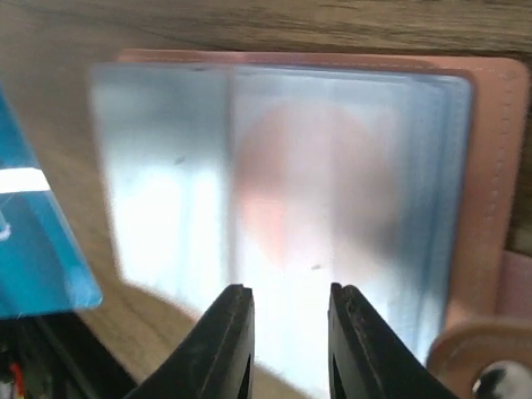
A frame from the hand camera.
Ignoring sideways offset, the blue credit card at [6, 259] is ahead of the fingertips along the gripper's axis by 1.4 cm.
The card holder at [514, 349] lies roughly 4.3 cm from the fingertips.
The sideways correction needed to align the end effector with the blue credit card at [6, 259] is 7.1 cm to the left.
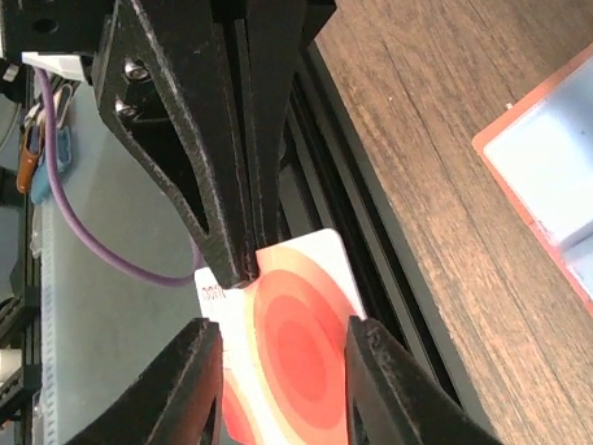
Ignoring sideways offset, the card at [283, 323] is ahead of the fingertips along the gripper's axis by 2.0 cm.
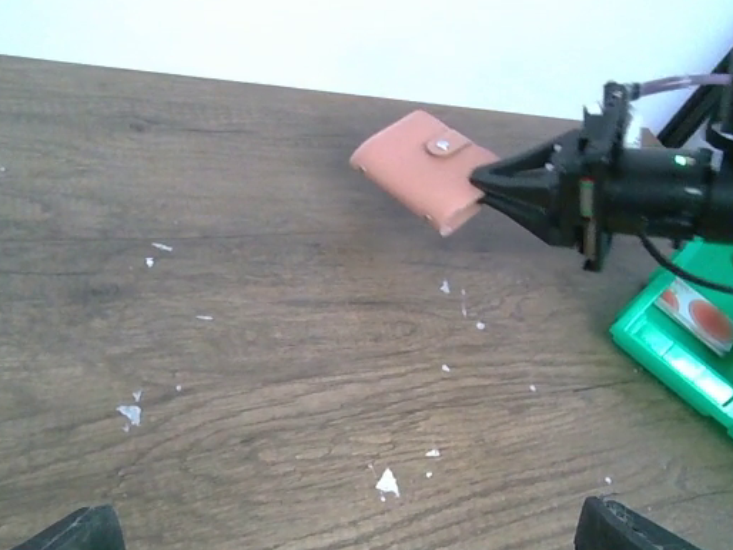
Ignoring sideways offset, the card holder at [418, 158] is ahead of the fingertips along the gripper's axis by 38.9 cm.
